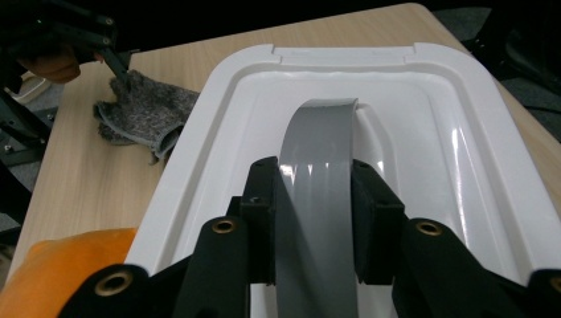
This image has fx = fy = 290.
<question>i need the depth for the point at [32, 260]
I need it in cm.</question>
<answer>20.4</answer>
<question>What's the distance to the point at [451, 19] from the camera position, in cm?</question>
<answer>158.0</answer>
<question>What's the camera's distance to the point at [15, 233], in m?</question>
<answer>0.452</answer>
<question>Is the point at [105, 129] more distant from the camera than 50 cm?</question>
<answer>no</answer>
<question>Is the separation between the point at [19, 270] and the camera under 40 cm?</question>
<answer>yes</answer>
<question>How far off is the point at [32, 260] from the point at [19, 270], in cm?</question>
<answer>1.2</answer>
